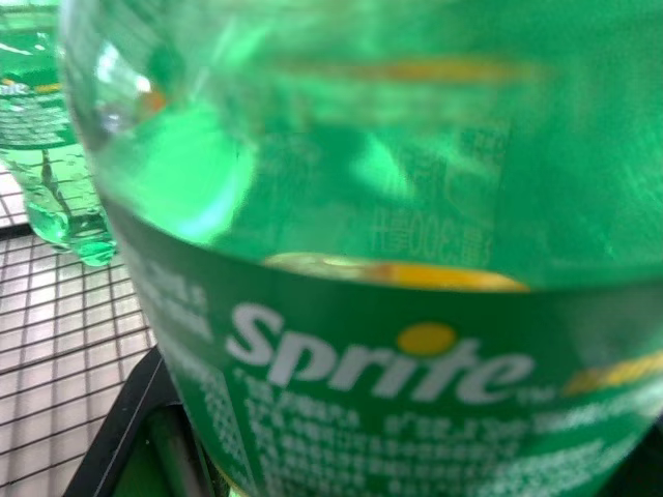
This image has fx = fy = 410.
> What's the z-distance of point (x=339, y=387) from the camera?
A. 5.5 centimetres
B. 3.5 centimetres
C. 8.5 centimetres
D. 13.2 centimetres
A
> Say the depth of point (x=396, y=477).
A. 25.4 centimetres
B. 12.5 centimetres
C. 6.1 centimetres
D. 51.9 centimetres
C
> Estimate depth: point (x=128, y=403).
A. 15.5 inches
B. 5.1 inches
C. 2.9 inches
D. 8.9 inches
C
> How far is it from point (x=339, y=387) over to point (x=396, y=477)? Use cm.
1.9 centimetres.
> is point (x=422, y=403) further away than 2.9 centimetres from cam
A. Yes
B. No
A
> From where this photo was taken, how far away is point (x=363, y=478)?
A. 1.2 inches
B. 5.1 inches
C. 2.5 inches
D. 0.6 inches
C
